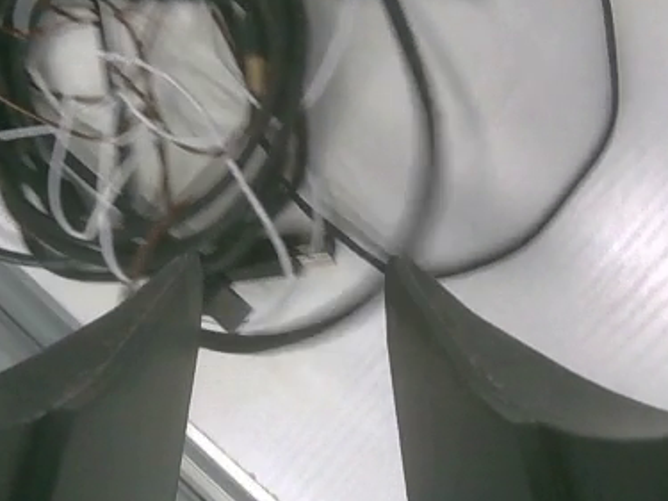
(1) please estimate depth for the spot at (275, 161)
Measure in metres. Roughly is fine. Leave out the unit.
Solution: 0.24
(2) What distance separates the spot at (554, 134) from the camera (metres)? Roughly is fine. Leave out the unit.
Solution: 0.24
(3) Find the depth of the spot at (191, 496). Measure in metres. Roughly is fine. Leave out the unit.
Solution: 0.30
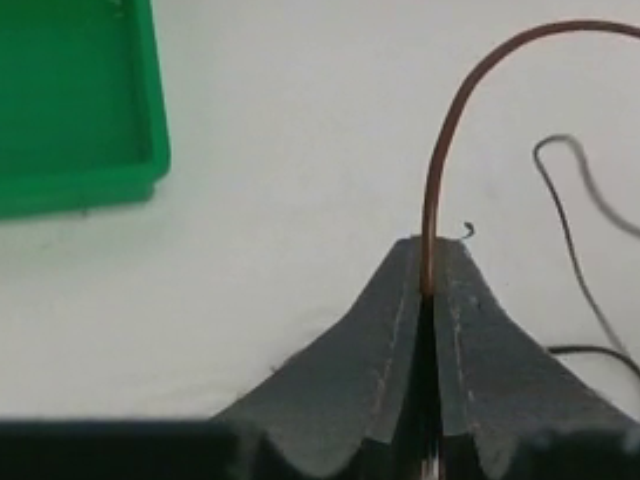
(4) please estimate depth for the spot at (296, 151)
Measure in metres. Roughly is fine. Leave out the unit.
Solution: 0.73
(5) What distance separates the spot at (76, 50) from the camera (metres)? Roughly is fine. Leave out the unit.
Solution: 0.77
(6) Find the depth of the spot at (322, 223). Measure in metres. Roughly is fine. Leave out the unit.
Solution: 0.70
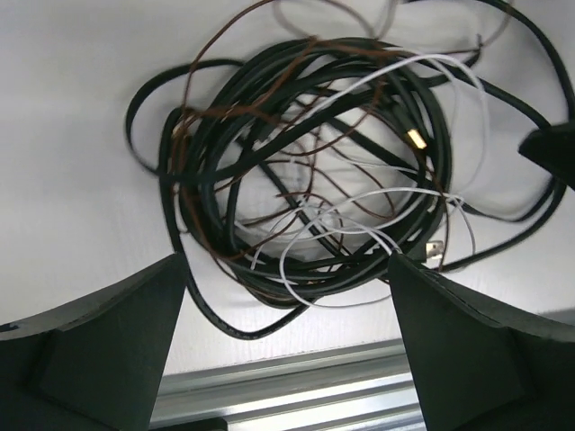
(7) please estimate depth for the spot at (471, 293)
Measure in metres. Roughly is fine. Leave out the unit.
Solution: 0.09
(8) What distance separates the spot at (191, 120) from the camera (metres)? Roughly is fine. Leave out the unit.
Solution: 0.19
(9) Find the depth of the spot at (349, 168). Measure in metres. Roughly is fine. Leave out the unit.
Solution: 0.23
